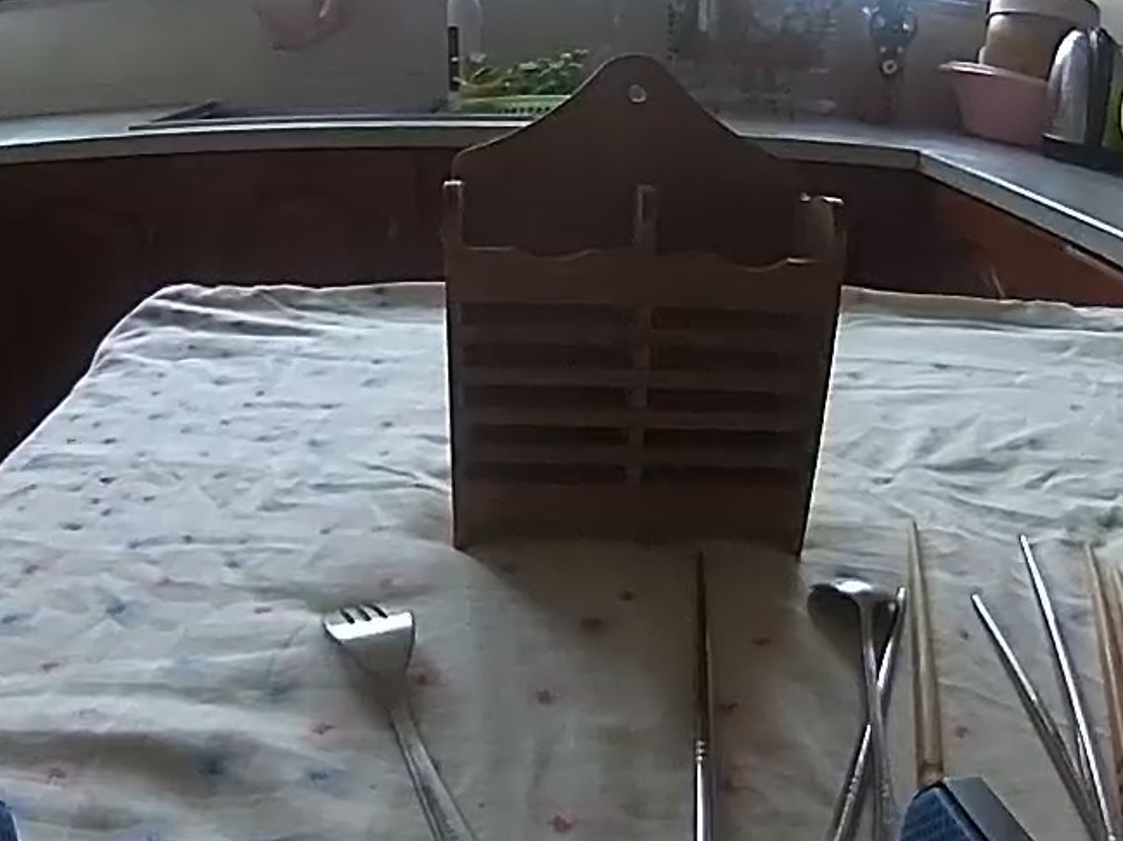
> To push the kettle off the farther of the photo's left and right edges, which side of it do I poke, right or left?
right
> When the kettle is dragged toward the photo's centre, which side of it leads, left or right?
left
